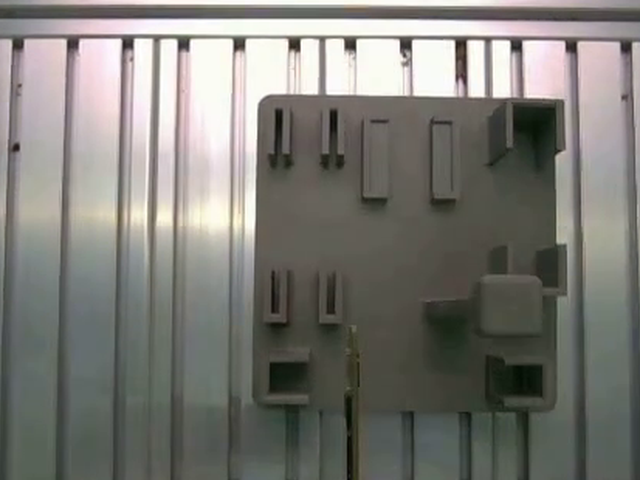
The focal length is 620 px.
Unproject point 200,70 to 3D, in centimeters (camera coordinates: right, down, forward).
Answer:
(-8.5, -12.1, 44.8)

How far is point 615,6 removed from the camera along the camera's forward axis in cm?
45.2

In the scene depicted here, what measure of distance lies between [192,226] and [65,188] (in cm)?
9.6

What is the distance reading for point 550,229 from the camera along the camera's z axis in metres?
0.425

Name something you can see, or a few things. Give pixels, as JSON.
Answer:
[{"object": "stick", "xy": [354, 383]}]

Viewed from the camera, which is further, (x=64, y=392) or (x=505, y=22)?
(x=505, y=22)

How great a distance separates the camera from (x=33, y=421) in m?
0.413

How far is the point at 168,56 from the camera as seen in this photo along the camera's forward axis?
448mm

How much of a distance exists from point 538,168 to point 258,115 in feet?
0.650

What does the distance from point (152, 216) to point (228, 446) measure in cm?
16.9

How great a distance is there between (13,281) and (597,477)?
42.8 cm

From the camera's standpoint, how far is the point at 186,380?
418 millimetres

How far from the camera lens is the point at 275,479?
409 mm

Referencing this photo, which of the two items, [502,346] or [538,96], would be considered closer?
[502,346]

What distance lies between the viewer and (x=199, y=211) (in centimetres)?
43.3

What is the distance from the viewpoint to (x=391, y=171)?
42.9cm

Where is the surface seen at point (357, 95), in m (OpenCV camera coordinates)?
(0.026, -0.100, 0.437)
